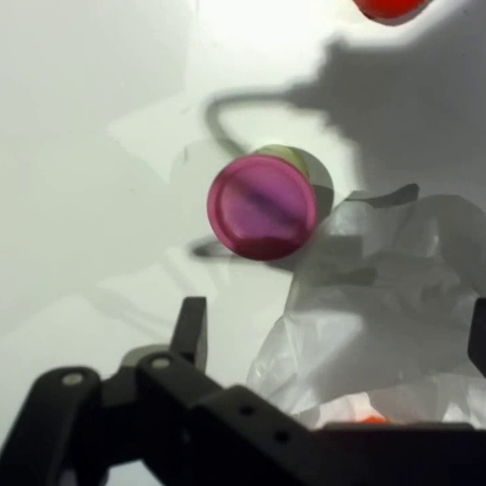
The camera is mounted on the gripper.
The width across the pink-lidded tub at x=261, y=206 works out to 5.1 centimetres.
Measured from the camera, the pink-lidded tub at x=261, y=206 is 22.8 centimetres away.
